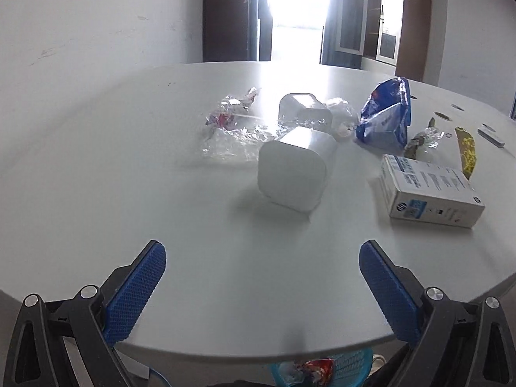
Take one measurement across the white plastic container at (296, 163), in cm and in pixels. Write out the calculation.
Real span ≈ 6.2 cm
Edge pixels: (259, 153), (328, 177)
Apparent span = sqrt((328 - 259)^2 + (177 - 153)^2) = 73 px
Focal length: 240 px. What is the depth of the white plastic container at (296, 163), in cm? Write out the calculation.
Distance from the camera = focal length * real span / apparent span = 240 * 6.2 / 73 = 20.4 cm
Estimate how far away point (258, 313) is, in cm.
13.3
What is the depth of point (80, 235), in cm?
17.0
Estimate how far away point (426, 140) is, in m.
0.264
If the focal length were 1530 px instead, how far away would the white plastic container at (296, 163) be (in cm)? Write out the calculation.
Distance from the camera = focal length * real span / apparent span = 1530 * 6.2 / 73 = 129.9 cm
